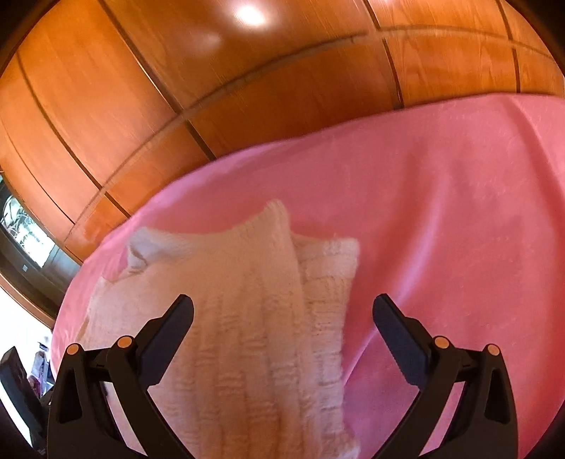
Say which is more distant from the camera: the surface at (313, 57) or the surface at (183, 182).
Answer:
the surface at (183, 182)
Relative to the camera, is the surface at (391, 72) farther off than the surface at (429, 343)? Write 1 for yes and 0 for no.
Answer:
1
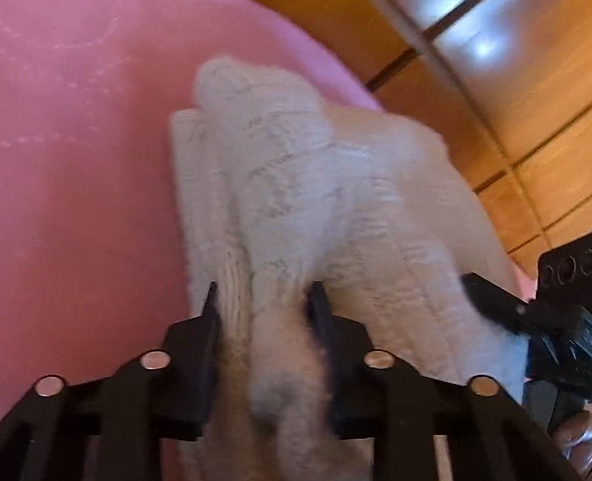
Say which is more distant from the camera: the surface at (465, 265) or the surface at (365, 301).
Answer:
the surface at (465, 265)
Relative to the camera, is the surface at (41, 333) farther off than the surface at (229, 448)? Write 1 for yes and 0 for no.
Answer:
0
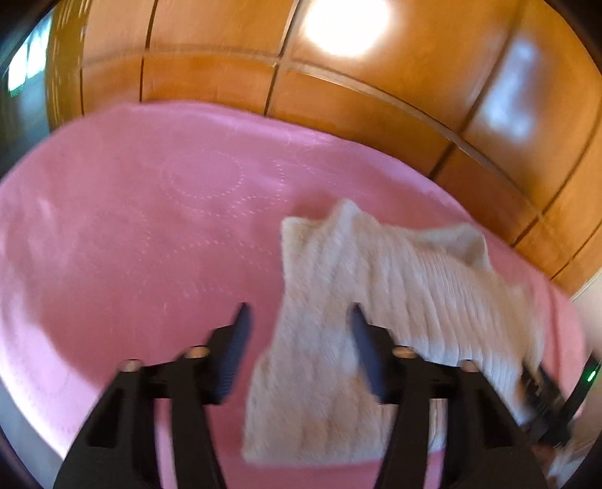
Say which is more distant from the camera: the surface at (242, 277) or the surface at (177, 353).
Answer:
the surface at (242, 277)
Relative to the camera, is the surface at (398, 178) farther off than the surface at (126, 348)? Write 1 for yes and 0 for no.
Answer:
1
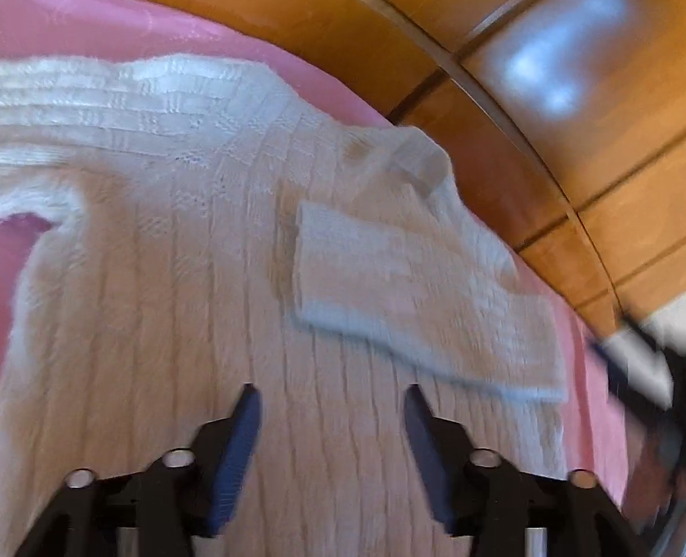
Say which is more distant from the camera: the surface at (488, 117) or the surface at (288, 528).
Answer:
the surface at (488, 117)
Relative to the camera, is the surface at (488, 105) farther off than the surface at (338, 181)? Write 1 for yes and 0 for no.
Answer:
1
